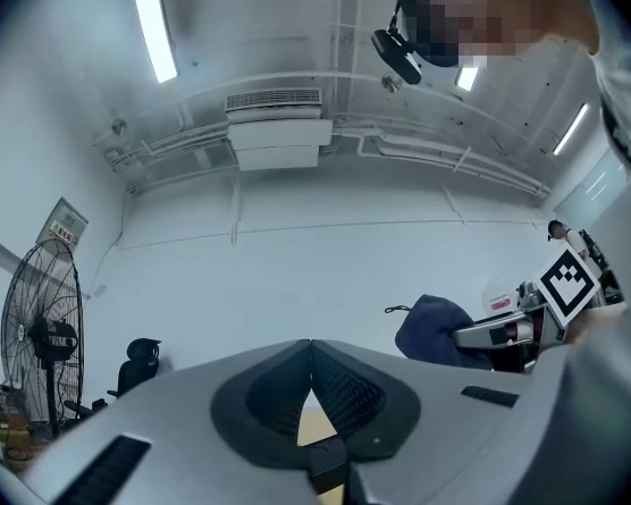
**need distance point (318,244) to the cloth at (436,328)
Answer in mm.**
1370 mm

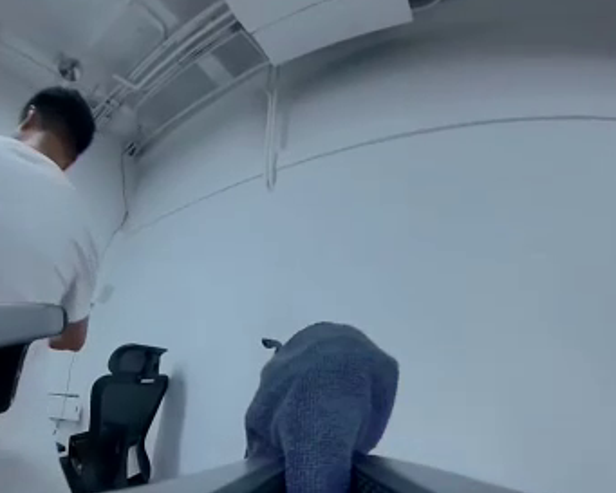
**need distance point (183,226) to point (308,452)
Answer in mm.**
1988 mm

